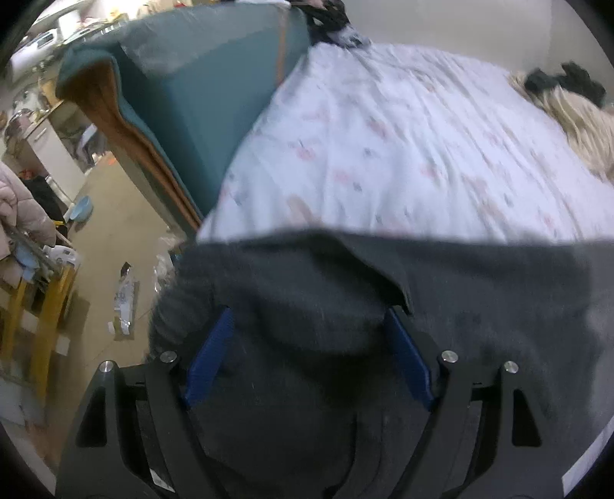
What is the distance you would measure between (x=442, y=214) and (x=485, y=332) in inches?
4.58

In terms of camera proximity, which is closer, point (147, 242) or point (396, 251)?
point (396, 251)

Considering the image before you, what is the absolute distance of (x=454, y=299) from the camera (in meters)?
0.143

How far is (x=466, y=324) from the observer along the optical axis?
13.0cm

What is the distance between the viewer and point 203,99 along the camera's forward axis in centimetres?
16.9

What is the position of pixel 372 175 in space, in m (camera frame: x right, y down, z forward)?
(0.064, -0.072, 0.223)

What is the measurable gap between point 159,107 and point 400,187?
0.221 metres

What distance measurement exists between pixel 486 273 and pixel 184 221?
272 mm

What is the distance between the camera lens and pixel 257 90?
0.284 metres

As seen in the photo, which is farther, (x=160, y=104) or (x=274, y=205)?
(x=274, y=205)

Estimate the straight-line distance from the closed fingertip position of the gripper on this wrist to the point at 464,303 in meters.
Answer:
0.113

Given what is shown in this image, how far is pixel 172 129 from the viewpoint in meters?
0.143

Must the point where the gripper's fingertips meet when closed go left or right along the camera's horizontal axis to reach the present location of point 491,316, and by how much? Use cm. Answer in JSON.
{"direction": "right", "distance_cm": 13.5}

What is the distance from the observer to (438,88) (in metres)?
0.393

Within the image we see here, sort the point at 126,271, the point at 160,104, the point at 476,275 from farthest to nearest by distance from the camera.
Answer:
the point at 126,271
the point at 476,275
the point at 160,104

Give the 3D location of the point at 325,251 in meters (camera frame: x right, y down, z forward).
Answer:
(0.012, 0.003, 0.157)

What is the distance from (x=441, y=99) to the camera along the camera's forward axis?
349 millimetres

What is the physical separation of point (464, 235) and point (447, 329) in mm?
99

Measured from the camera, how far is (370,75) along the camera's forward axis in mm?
422

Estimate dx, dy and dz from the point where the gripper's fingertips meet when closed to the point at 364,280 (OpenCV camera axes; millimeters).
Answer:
(37, -13, 18)

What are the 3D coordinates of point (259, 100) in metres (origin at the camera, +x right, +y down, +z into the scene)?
(-0.072, -0.219, 0.300)

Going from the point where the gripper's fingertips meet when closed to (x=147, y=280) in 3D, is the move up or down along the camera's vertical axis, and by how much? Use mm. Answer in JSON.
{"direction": "down", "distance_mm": 94}

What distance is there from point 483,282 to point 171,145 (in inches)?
10.57

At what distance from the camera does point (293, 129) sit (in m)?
0.254

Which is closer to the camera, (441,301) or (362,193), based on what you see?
(441,301)

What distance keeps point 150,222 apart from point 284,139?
98.3cm

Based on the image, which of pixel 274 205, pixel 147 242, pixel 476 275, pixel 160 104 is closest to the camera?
pixel 160 104
